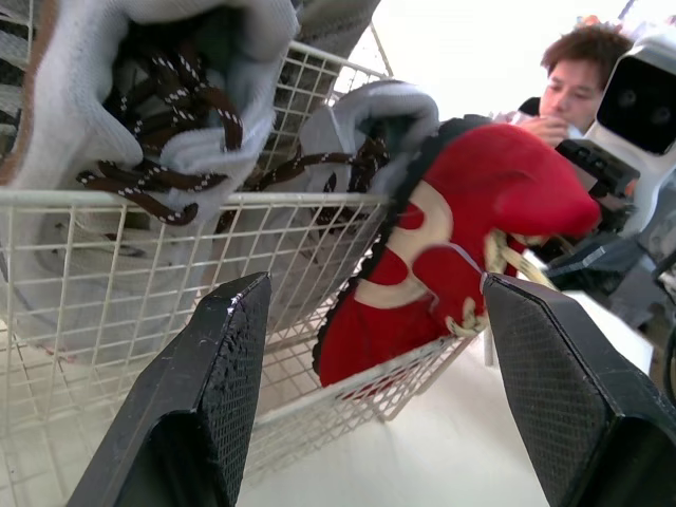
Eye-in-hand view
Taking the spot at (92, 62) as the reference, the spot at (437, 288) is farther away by eight centimetres.
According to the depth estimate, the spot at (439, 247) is eighteen centimetres from the camera.
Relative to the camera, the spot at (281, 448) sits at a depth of twenty-three centimetres.
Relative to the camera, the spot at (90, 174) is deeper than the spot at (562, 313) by four centimetres.
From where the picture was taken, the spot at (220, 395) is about seven centimetres away.
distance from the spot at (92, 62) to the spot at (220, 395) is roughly nine centimetres
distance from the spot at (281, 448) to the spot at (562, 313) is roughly twenty centimetres
